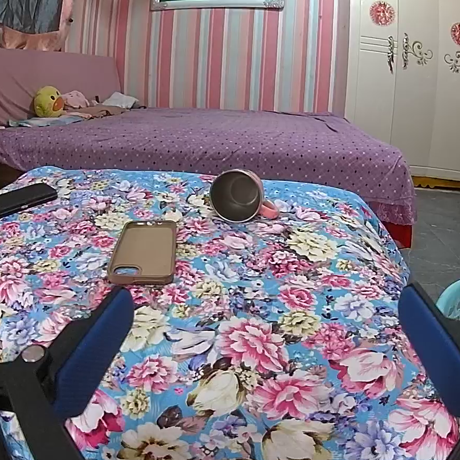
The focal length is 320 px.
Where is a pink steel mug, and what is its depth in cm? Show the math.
Location: (238, 200)
Endpoints: (210, 199), (263, 192)
Span in the image = sqrt((263 - 210)**2 + (199 - 192)**2) = 53 px
Physical span ~ 8.3 cm
Depth = focal length * physical span / span in the image = 320 * 8.3 / 53 = 50.1 cm
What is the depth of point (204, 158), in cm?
117.6
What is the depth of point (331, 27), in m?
2.79
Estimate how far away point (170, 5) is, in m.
2.77
